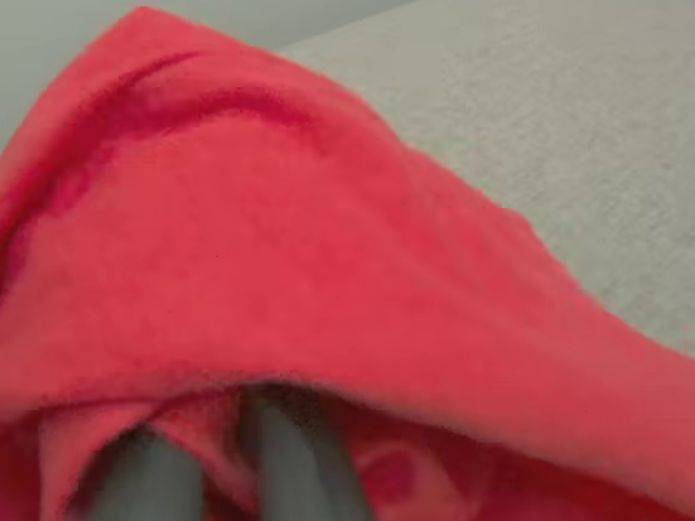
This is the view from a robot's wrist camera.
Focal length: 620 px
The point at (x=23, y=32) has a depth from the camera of 500 mm.
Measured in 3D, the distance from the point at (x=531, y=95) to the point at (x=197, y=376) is 287 mm.
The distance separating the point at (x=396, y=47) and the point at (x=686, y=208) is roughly 179 mm.
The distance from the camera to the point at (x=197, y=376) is 71 mm.
